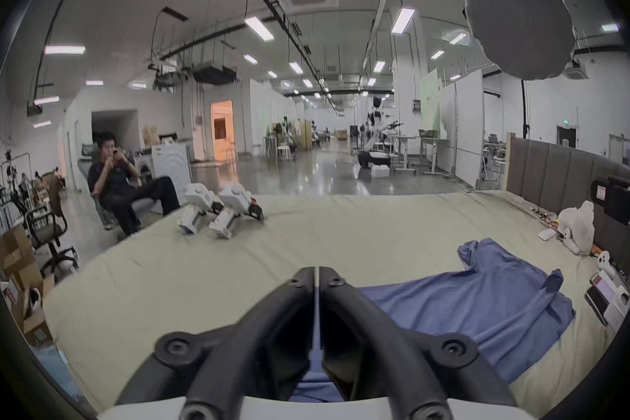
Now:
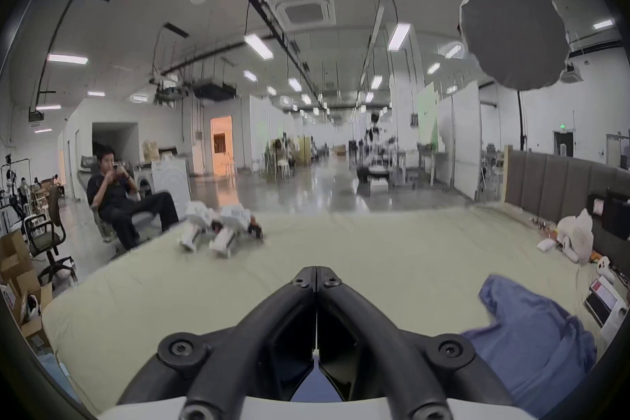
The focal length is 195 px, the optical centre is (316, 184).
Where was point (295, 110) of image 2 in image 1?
[296, 94]
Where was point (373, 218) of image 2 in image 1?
[375, 201]
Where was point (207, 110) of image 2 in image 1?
[207, 94]
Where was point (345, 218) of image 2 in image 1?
[346, 199]
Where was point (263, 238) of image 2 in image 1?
[264, 219]
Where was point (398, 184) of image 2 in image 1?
[399, 170]
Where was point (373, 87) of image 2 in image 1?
[376, 71]
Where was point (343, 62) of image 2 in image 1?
[345, 46]
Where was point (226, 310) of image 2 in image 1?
[227, 291]
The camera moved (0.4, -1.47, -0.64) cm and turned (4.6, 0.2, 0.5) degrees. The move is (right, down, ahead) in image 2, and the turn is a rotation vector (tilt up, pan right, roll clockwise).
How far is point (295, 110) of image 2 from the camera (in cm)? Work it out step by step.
Match in image 1: (296, 94)
Lens distortion: small
Without the rotation = (296, 94) rotated by (-4.6, -0.2, -0.5) degrees = (295, 112)
Shift in y = 112 - 110 = 2 px, too small to triangulate
Depth ≈ 741.2 cm
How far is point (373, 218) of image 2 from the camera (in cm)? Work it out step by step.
Match in image 1: (375, 201)
Lens distortion: small
Without the rotation = (375, 201) rotated by (-4.6, -0.2, -0.5) degrees = (375, 216)
Shift in x = 375 - 373 = 2 px, too small to triangulate
Depth ≈ 92.5 cm
